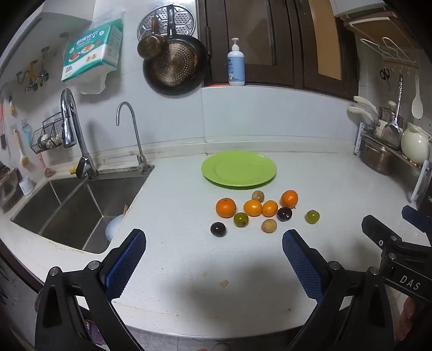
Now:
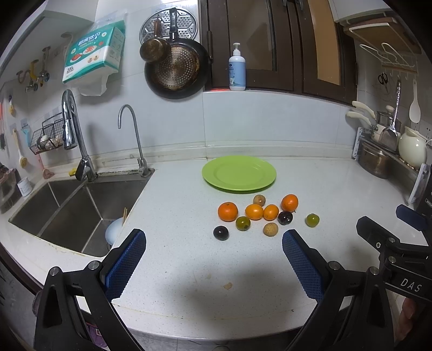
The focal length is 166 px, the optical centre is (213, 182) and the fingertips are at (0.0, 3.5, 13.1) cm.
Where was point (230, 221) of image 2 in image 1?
[228, 217]
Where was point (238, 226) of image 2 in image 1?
[236, 222]
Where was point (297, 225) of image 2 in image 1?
[297, 222]
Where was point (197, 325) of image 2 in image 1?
[192, 323]
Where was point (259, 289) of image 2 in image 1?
[256, 287]
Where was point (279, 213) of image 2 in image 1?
[278, 210]
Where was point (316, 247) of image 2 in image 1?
[316, 246]
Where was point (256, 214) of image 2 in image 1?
[255, 210]
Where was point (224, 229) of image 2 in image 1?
[222, 225]
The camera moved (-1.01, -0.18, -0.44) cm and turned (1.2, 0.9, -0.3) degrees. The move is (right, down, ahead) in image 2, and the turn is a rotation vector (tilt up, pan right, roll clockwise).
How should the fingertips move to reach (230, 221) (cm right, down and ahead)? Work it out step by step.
In image 1: (228, 217)
Lens distortion: small
Corrected for the turn = (228, 217) rotated by (-1.2, -0.9, 0.3) degrees = (225, 221)
Shift in x = 225 - 230 = -5 px, too small to triangulate
Depth by eye ≈ 32.8 cm
Right of the camera = (x - centre x) * depth / focal length = (230 - 213) * 32.8 / 166 = 3.4 cm
Down from the camera = (y - centre y) * depth / focal length = (221 - 182) * 32.8 / 166 = 7.7 cm
Offset = (right, down, depth) - fingertips = (3.4, 7.7, 32.8) - (0.0, 3.5, 13.1) = (3.4, 4.2, 19.7) cm
Between the fingers? no
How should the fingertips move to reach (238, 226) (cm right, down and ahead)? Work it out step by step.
In image 1: (236, 222)
Lens distortion: small
Corrected for the turn = (236, 222) rotated by (-1.2, -0.9, 0.3) degrees = (233, 226)
Shift in x = 233 - 238 = -5 px, too small to triangulate
Depth by eye ≈ 30.3 cm
Right of the camera ≈ 4.6 cm
Down from the camera ≈ 8.3 cm
Offset = (right, down, depth) - fingertips = (4.6, 8.3, 30.3) - (0.0, 3.5, 13.1) = (4.6, 4.8, 17.2) cm
Between the fingers? no
